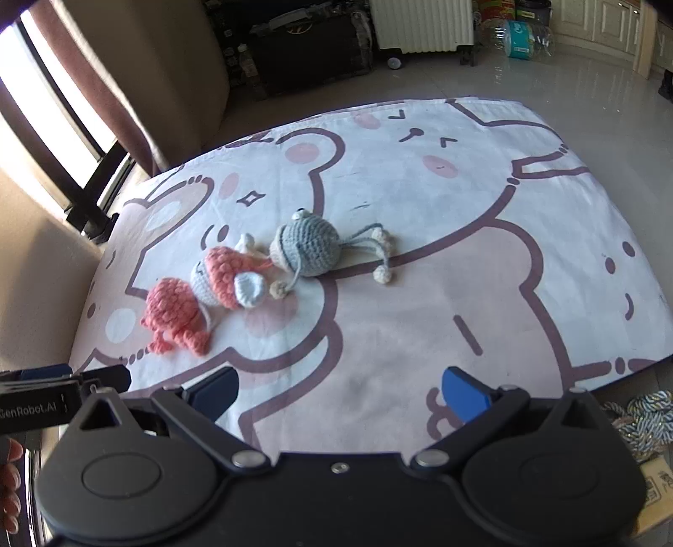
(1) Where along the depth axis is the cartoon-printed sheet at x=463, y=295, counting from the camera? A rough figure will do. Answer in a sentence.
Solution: The estimated depth of the cartoon-printed sheet at x=463, y=295 from the camera is 9 inches.
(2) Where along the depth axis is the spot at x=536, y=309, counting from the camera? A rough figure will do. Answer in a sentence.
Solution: The estimated depth of the spot at x=536, y=309 from the camera is 8 inches.
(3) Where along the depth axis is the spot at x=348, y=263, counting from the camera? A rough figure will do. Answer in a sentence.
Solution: The estimated depth of the spot at x=348, y=263 from the camera is 10 inches.
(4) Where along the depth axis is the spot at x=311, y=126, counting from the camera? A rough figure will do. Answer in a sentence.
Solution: The estimated depth of the spot at x=311, y=126 from the camera is 15 inches.
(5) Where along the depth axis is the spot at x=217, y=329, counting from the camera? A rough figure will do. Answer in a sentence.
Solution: The estimated depth of the spot at x=217, y=329 from the camera is 10 inches.
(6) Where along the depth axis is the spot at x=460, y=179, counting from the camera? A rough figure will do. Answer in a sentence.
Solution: The estimated depth of the spot at x=460, y=179 from the camera is 11 inches.
